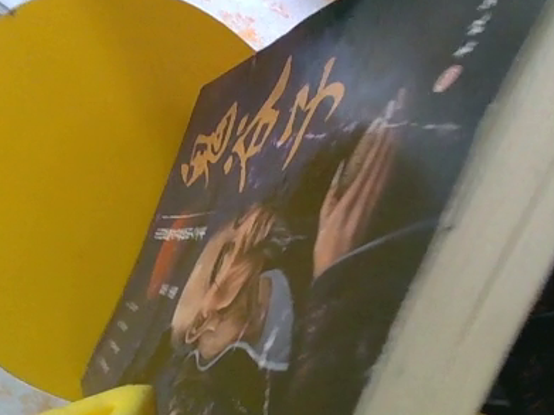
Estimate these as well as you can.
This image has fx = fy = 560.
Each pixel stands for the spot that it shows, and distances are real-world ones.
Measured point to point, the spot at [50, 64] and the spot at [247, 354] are 18.2 cm apart.
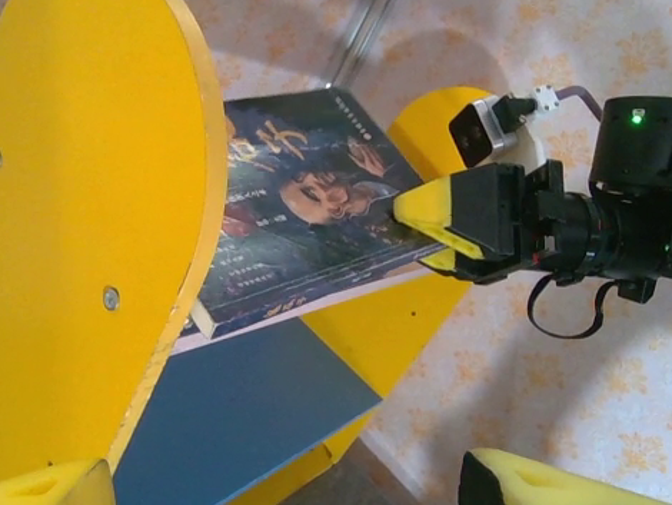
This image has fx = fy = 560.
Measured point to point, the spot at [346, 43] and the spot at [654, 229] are 57.1 cm apart.
